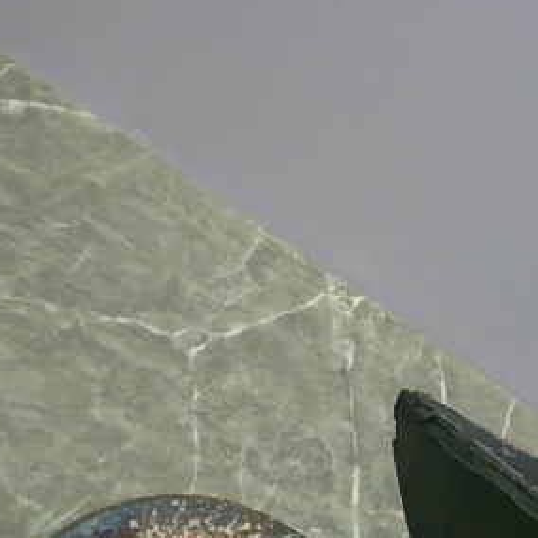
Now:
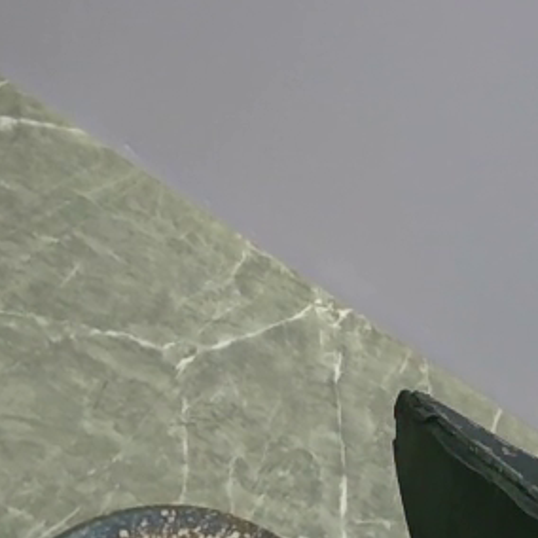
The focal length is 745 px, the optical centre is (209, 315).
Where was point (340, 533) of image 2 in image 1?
[352, 523]
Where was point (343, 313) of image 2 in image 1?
[356, 300]
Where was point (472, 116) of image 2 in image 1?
[491, 100]
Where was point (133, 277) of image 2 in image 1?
[144, 263]
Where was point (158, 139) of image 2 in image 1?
[169, 122]
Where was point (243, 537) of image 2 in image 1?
[254, 527]
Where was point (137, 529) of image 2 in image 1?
[147, 519]
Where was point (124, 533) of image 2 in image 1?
[134, 523]
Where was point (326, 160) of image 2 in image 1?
[341, 144]
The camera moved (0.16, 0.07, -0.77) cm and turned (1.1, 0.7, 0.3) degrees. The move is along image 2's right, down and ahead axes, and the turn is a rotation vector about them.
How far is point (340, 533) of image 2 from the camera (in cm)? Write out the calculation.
In image 1: (352, 523)
Lens distortion: small
Without the rotation = (352, 523) rotated by (-1.1, -0.7, -0.3) degrees = (344, 537)
Parallax in x = 344 − 340 = 4 px, too small to triangulate
Depth by eye ≈ 49.0 cm
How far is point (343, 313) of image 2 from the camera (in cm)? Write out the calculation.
In image 1: (356, 300)
Lens distortion: small
Without the rotation = (356, 300) rotated by (-1.1, -0.7, -0.3) degrees = (346, 314)
Parallax in x = 346 − 343 = 3 px, too small to triangulate
Depth by eye ≈ 62.5 cm
